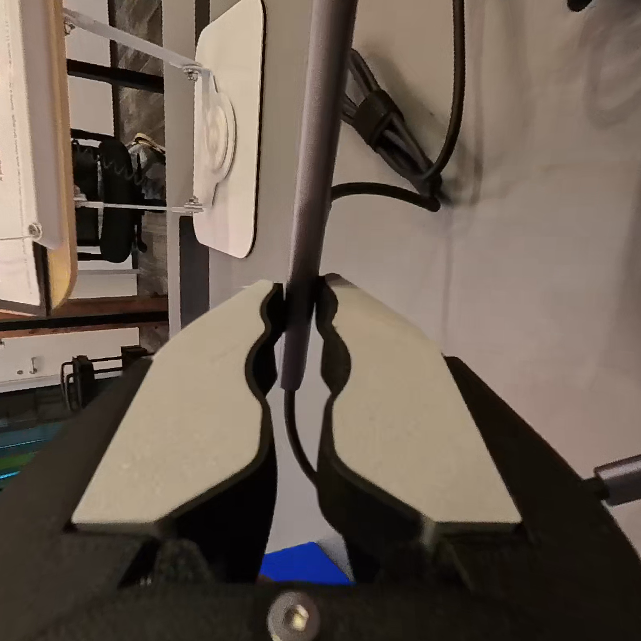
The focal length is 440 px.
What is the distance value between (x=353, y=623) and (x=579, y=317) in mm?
166

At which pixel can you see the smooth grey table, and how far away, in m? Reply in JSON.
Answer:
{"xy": [621, 192], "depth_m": 0.163}

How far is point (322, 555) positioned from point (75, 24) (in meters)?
0.463

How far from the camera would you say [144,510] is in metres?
0.063

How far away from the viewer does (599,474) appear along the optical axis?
13.6 centimetres

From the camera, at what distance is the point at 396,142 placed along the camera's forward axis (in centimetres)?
22.7

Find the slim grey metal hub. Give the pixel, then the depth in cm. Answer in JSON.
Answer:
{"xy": [317, 159], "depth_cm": 9.5}

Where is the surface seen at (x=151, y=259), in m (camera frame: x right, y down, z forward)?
(-1.421, -0.512, 3.525)

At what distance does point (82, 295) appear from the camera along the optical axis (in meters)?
3.758

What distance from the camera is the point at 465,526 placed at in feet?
0.210

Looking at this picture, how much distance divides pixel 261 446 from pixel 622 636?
52mm

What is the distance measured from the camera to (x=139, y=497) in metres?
0.065

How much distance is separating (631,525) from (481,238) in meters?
0.128

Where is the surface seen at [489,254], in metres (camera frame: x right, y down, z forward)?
(0.077, -0.031, 0.208)

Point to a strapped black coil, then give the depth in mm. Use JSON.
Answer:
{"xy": [385, 130], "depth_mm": 229}

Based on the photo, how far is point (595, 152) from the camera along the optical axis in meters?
0.168

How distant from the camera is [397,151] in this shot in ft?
0.746
